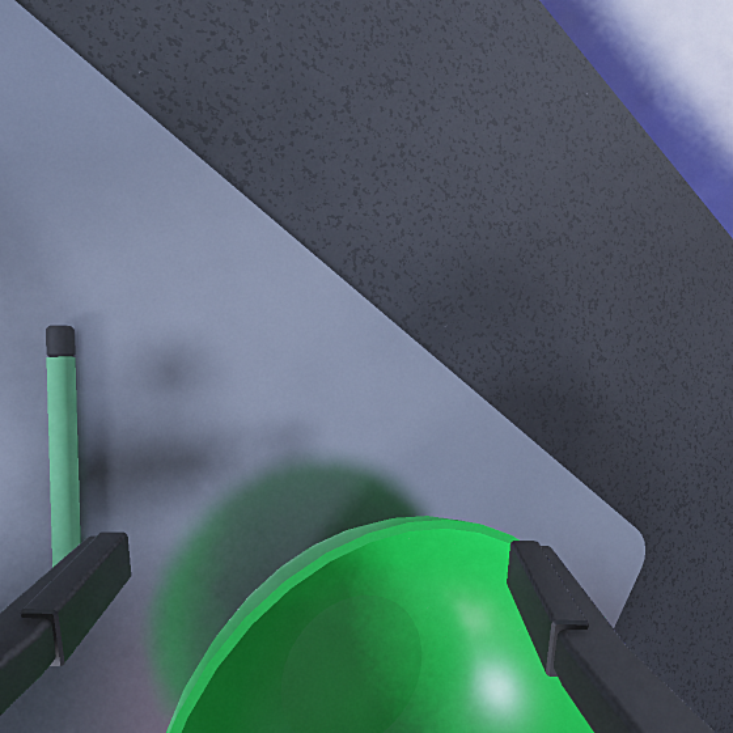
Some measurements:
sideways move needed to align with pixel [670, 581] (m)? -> right: 0.197 meters
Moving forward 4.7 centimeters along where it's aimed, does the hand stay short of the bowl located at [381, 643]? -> yes
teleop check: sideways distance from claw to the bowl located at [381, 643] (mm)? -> right: 18 millimeters
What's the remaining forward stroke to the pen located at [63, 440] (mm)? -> about 52 millimeters
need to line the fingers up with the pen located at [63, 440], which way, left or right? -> left
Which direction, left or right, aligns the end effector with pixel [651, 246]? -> right
